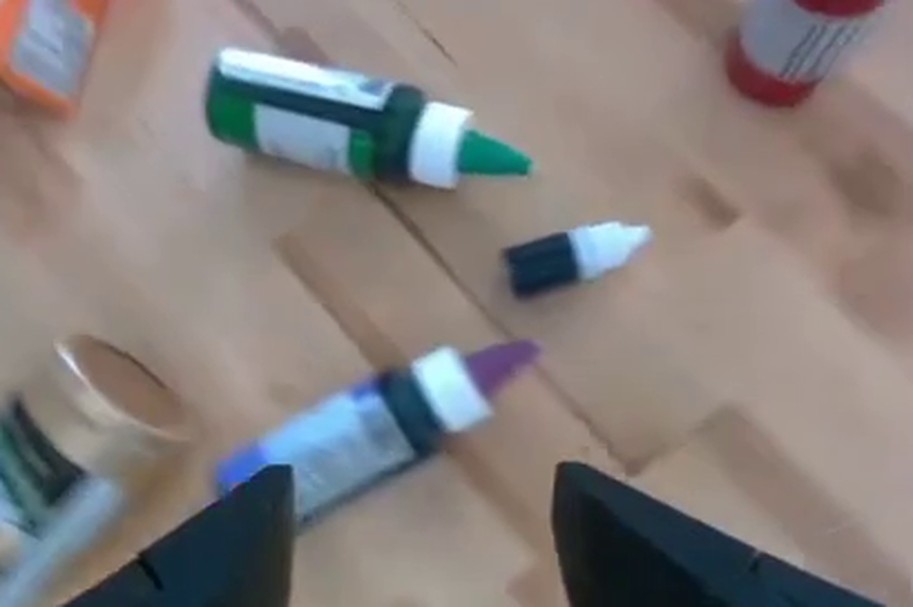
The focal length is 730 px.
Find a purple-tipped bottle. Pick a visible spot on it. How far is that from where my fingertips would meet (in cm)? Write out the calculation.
Where the fingertips would meet: pixel (439, 502), depth: about 10.9 cm
Purple-tipped bottle: pixel (371, 429), depth: about 23.7 cm
Ahead = object depth - fingertip depth = 23.7 - 10.9 = 12.8 cm
Right of the fingertips: about -1.0 cm
Down from the fingertips: about -0.2 cm
Straight-line distance = sqrt(ahead^2 + right^2 + down^2) = sqrt(12.8^2 + (-1.0)^2 + (-0.2)^2) = 12.8 cm
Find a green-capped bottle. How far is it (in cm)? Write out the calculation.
Position in the image: (322, 117)
Edges: (205, 93), (531, 161)
Size in pixels = sqrt((531 - 205)^2 + (161 - 93)^2) = 333 px
Physical size: about 11.8 cm
Distance = focal length * physical size / size in pixels = 730 * 11.8 / 333 = 25.9 cm
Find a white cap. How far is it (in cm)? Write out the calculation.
Position in the image: (452, 393)
Edges: (429, 353), (470, 424)
Size in pixels = sqrt((470 - 429)^2 + (424 - 353)^2) = 82 px
Physical size: about 2.7 cm
Distance = focal length * physical size / size in pixels = 730 * 2.7 / 82 = 24.0 cm
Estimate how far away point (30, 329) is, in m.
0.311
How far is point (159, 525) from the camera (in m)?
0.289
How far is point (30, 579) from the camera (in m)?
0.258
